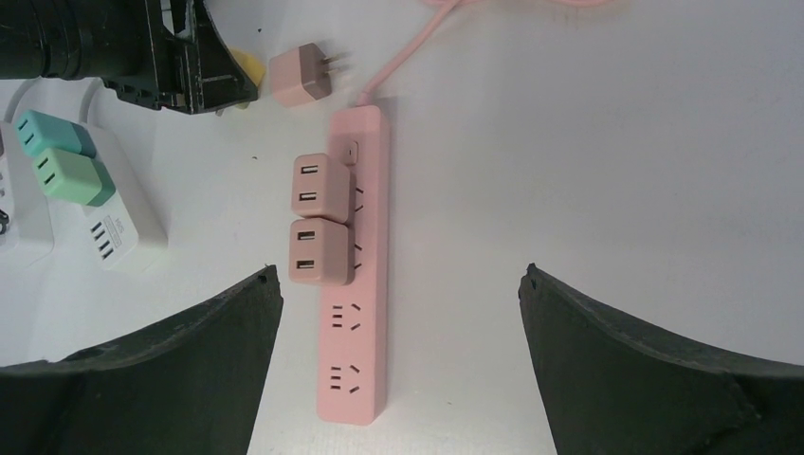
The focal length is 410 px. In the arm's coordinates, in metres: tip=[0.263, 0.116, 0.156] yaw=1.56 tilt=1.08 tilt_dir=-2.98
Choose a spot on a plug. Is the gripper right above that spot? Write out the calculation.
Plug: pixel (300, 66)
Spot straight below the gripper: (466, 284)
Offset right in the image ~ -0.131 m
Offset up in the image ~ 0.180 m
Image right, in the arm's axes = (cos(yaw), sin(yaw)) = (cos(1.56), sin(1.56)) = (0.011, 1.000)
Image up, in the arm's axes = (-sin(yaw), cos(yaw)) = (-1.000, 0.011)
Move = offset right * image right + offset up * image up = -0.131 * (0.011, 1.000) + 0.180 * (-1.000, 0.011) = (-0.181, -0.129) m
Goal = tip + move = (0.263, 0.116) + (-0.181, -0.129) = (0.082, -0.013) m
Distance to move = sqrt((-0.181)**2 + (-0.129)**2) = 0.222 m
Lined up (within 0.02 m)? 0.222 >= 0.02, so no
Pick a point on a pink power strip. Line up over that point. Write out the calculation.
Pink power strip: pixel (353, 343)
Spot straight below the gripper: (466, 284)
Offset right in the image ~ -0.075 m
Offset up in the image ~ -0.041 m
Image right, in the arm's axes = (cos(yaw), sin(yaw)) = (cos(1.56), sin(1.56)) = (0.011, 1.000)
Image up, in the arm's axes = (-sin(yaw), cos(yaw)) = (-1.000, 0.011)
Move = offset right * image right + offset up * image up = -0.075 * (0.011, 1.000) + (-0.041) * (-1.000, 0.011) = (0.040, -0.075) m
Goal = tip + move = (0.263, 0.116) + (0.040, -0.075) = (0.303, 0.041) m
Distance to move = sqrt(0.040**2 + (-0.075)**2) = 0.085 m
Lined up to begin with (within 0.02 m)? 0.085 >= 0.02, so no
